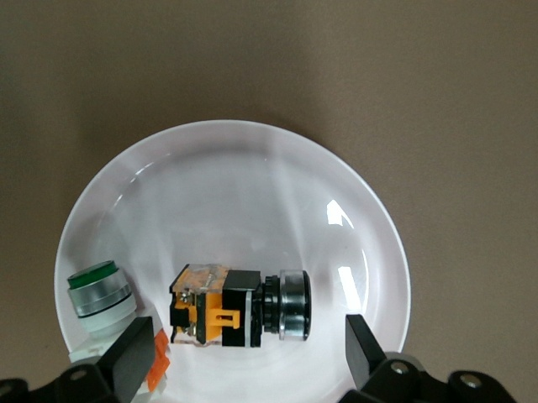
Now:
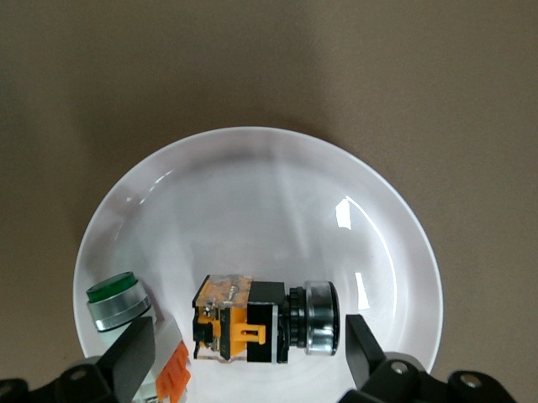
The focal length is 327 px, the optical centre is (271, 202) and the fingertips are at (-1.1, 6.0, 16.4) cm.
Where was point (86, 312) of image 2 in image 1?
[66, 299]
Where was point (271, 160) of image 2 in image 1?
[248, 153]
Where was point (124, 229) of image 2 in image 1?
[107, 218]
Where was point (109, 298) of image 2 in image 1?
[89, 284]
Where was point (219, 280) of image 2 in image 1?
[198, 268]
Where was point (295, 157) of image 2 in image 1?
[272, 151]
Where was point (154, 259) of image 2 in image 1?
[135, 248]
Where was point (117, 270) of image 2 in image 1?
[98, 258]
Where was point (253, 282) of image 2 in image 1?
[230, 270]
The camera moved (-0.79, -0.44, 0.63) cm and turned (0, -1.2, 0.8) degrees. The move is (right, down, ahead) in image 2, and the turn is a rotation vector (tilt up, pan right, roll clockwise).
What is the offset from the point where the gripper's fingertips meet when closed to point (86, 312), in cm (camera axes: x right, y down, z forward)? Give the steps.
Same point in image 1: (66, 299)
Lens distortion: small, but there's too little parallax to triangulate reliably
Estimated depth ~ 16.6 cm
Right of the camera ~ -9.5 cm
Down from the camera ~ 5.7 cm
From the fingertips = (right, down, depth) - fingertips = (-9.5, 5.7, 16.6) - (-1.1, 6.0, 16.4) = (-8.4, -0.3, 0.2) cm
Between the fingers? no
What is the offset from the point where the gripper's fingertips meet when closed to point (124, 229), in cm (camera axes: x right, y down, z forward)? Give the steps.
Same point in image 1: (107, 218)
Lens distortion: small
Without the rotation = (107, 218) rotated by (0, 1.2, -0.8) degrees = (116, 220)
Disparity in y = 220 - 229 = -9 px, too small to triangulate
Estimated depth ~ 17.0 cm
Right of the camera = (x - centre x) * depth / focal length = (124 - 271) * 17.0 / 327 = -7.6 cm
Down from the camera = (y - centre y) * depth / focal length = (229 - 202) * 17.0 / 327 = 1.4 cm
From the fingertips = (right, down, depth) - fingertips = (-7.6, 1.4, 17.0) - (-1.1, 6.0, 16.4) = (-6.5, -4.6, 0.6) cm
Between the fingers? no
